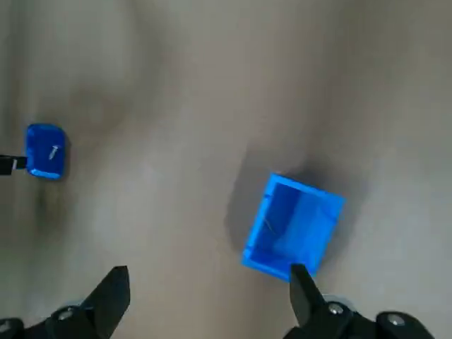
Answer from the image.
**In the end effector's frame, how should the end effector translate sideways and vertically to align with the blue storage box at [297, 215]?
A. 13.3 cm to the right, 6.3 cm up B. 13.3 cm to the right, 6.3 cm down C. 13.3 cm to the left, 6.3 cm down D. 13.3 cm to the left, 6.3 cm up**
B. 13.3 cm to the right, 6.3 cm down

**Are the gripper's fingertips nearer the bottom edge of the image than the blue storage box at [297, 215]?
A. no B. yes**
B. yes

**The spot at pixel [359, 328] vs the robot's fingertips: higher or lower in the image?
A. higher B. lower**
B. lower

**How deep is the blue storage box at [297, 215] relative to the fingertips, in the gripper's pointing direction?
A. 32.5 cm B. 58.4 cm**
A. 32.5 cm

